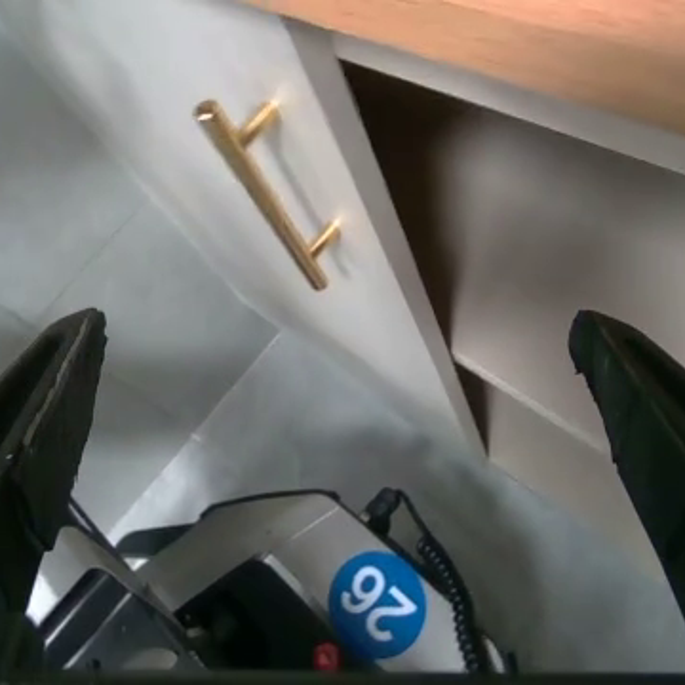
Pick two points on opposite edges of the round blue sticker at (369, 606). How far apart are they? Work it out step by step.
Real span ≈ 9.9 cm
Opposite edges: (332, 616), (422, 593)
Apparent span = √((422 − 332)² + (616 − 593)²) = 93 px
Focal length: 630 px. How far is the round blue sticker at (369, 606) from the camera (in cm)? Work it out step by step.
Depth = focal length × real span / apparent span = 630 × 9.9 / 93 = 67.1 cm
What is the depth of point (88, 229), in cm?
74.3
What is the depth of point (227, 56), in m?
0.291
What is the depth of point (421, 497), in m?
0.906
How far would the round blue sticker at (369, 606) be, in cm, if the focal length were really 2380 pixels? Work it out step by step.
Depth = focal length × real span / apparent span = 2380 × 9.9 / 93 = 253.4 cm
